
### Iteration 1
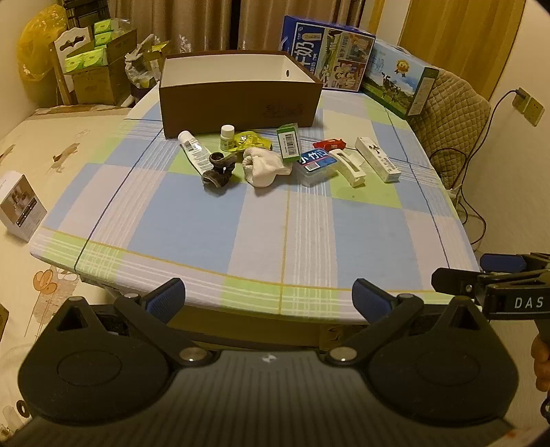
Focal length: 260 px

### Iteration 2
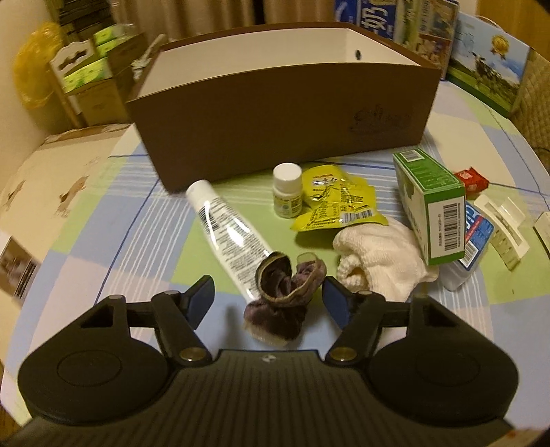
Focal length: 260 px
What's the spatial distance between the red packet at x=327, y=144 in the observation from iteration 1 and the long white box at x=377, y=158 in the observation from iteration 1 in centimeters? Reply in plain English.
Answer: I get 11.0 centimeters.
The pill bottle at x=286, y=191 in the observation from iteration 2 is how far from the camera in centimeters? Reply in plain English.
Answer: Approximately 22.0 centimeters.
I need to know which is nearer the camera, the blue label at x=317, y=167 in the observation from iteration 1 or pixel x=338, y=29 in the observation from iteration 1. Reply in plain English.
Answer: That would be the blue label at x=317, y=167 in the observation from iteration 1.
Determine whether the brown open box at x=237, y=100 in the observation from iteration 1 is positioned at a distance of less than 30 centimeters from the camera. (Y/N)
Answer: N
